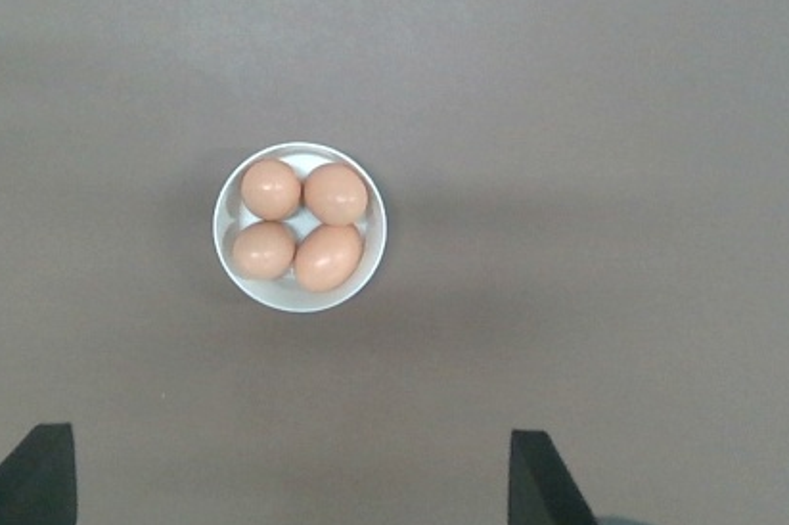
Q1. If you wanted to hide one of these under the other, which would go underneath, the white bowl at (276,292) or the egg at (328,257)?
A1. the egg

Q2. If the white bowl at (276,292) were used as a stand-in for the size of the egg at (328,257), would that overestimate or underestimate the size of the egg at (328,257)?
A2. overestimate

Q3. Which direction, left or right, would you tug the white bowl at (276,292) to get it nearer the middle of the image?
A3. right

